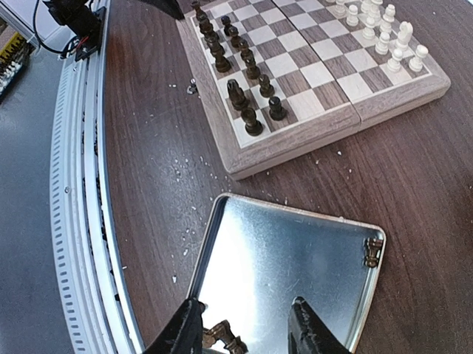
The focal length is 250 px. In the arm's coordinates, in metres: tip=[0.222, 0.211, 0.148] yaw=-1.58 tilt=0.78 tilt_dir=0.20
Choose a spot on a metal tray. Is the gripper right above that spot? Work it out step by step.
Metal tray: pixel (268, 254)
Going straight down, the gripper lands at: (273, 282)
Offset right in the picture ≈ -0.003 m
Offset up in the picture ≈ 0.028 m
Picture right, in the arm's axes = (cos(yaw), sin(yaw)) = (cos(-1.58), sin(-1.58)) = (-0.009, -1.000)
Picture up, in the arm's axes = (-sin(yaw), cos(yaw)) = (1.000, -0.009)
Move = offset right × picture right + offset up × picture up = -0.003 × (-0.009, -1.000) + 0.028 × (1.000, -0.009) = (0.028, 0.003) m
Goal = tip + move = (0.222, 0.211) + (0.028, 0.003) = (0.250, 0.214) m
Length of the move = √(0.028² + 0.003²) = 0.028 m
Lined up (within 0.02 m)? 0.028 ≥ 0.02, so no
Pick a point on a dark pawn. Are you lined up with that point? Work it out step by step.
Dark pawn: pixel (253, 127)
Going straight down, the gripper lands at: (273, 282)
Offset right in the picture ≈ -0.008 m
Offset up in the picture ≈ 0.142 m
Picture right, in the arm's axes = (cos(yaw), sin(yaw)) = (cos(-1.58), sin(-1.58)) = (-0.009, -1.000)
Picture up, in the arm's axes = (-sin(yaw), cos(yaw)) = (1.000, -0.009)
Move = offset right × picture right + offset up × picture up = -0.008 × (-0.009, -1.000) + 0.142 × (1.000, -0.009) = (0.142, 0.007) m
Goal = tip + move = (0.222, 0.211) + (0.142, 0.007) = (0.364, 0.218) m
Length of the move = √(0.142² + 0.007²) = 0.142 m
Lined up (within 0.02 m)? 0.142 ≥ 0.02, so no
